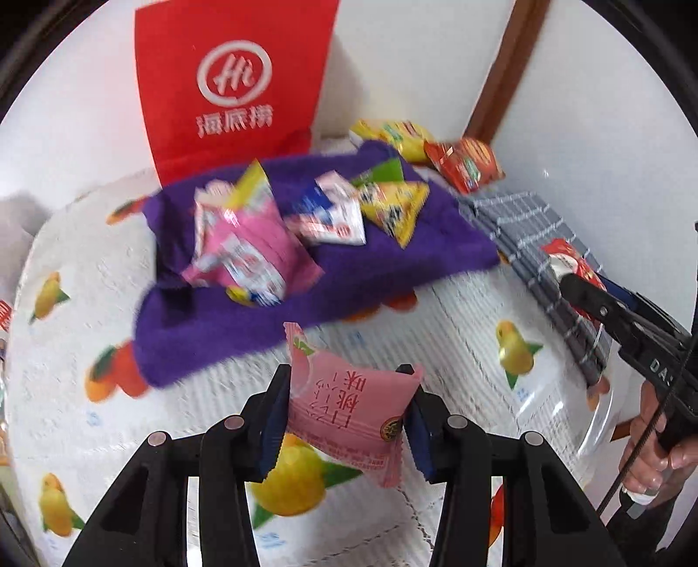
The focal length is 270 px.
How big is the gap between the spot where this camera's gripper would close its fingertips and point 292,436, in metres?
0.077

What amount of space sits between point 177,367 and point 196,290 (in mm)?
75

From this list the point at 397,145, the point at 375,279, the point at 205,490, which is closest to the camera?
the point at 205,490

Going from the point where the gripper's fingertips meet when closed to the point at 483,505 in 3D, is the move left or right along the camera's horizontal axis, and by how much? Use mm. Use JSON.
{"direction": "right", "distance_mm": 32}

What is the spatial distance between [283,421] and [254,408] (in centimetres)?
1.5

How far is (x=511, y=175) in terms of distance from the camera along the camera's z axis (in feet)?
1.745

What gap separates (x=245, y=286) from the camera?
167 mm

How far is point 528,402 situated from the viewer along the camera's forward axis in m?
0.203

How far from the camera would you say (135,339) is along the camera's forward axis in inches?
5.97

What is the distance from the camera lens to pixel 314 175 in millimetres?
320

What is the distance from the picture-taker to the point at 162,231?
0.210 metres

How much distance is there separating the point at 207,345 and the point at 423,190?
0.800ft

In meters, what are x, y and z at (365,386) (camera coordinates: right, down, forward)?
(0.008, 0.030, 0.092)

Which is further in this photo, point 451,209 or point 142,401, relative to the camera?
point 451,209

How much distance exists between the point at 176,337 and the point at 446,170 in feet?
1.452

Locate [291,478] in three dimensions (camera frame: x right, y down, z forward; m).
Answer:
(-0.035, 0.117, 0.148)

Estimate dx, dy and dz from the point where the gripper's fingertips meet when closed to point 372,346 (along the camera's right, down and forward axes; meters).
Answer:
(0.024, 0.001, 0.087)

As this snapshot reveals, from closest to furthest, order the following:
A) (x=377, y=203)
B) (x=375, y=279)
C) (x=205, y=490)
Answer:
(x=205, y=490)
(x=375, y=279)
(x=377, y=203)

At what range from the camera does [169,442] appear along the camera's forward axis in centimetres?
6.3

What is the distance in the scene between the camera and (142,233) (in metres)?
0.243

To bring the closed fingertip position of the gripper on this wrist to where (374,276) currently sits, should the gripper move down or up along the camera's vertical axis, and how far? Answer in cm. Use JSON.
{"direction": "up", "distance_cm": 5.6}

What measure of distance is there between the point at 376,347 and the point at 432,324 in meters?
0.062

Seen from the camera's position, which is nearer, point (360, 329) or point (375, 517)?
point (375, 517)

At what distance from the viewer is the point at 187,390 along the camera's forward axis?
0.169m

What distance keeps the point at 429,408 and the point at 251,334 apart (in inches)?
5.40

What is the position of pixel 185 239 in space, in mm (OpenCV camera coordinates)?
(-166, -66, 240)

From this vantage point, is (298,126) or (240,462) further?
(298,126)
